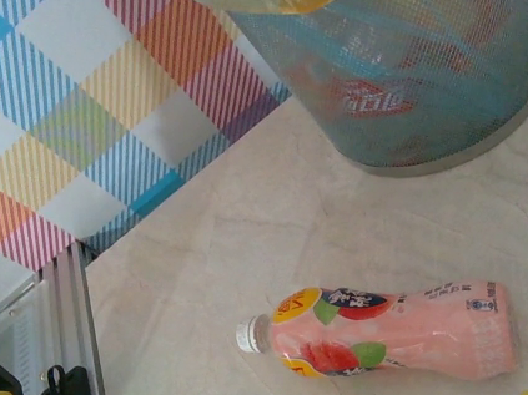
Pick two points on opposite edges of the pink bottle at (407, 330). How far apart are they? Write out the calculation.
Physical size ≈ 20.4 cm
Endpoints: (237, 330), (513, 330)
Size in the image = 513 - 237 = 276 px
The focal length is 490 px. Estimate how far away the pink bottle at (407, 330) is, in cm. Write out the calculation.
Distance from the camera = focal length · physical size / size in the image = 490 · 20.4 / 276 = 36.2 cm
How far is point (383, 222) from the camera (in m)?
0.45
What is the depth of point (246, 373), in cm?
44.4
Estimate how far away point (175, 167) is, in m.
0.70
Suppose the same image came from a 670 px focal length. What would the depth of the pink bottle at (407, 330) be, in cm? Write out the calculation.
Distance from the camera = focal length · physical size / size in the image = 670 · 20.4 / 276 = 49.5 cm
